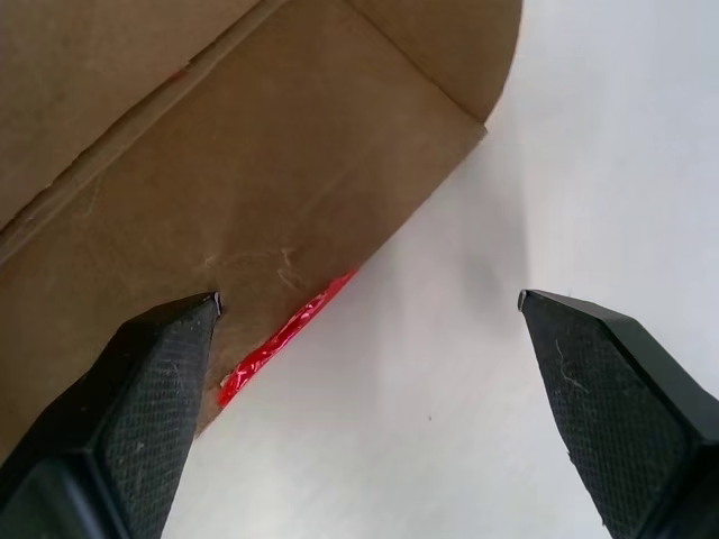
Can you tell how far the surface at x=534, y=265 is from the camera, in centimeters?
12.3 cm
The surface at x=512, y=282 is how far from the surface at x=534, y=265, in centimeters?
0.8 cm
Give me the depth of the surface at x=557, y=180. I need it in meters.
0.126 m
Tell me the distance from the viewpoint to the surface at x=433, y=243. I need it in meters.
0.122 m
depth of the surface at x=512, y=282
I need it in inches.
4.8 in
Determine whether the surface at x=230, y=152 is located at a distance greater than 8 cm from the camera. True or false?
True
